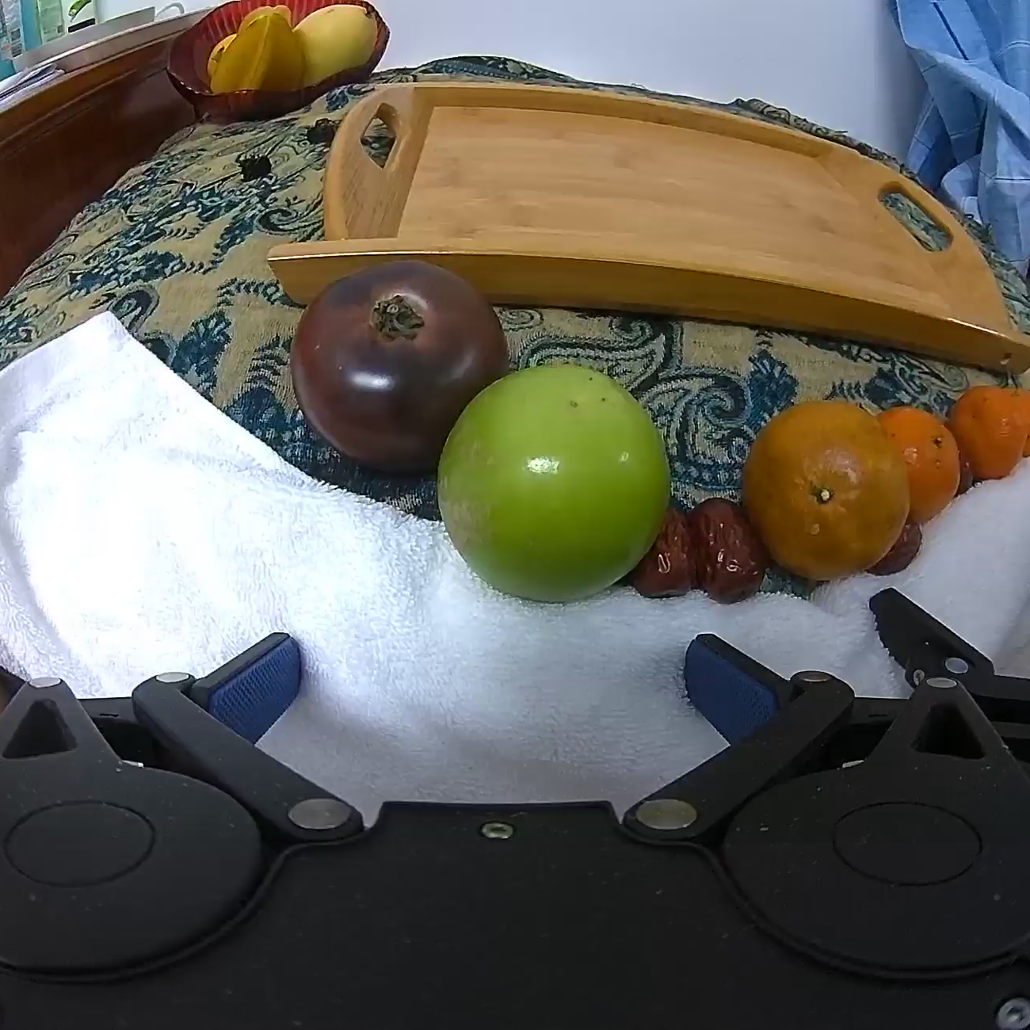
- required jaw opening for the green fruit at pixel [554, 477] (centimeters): 5.6
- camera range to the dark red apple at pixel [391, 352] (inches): 6.1
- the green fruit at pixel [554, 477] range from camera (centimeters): 12.8
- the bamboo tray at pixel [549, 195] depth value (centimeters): 26.6
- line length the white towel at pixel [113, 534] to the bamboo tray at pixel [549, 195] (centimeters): 24.3
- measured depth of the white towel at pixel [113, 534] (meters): 0.148
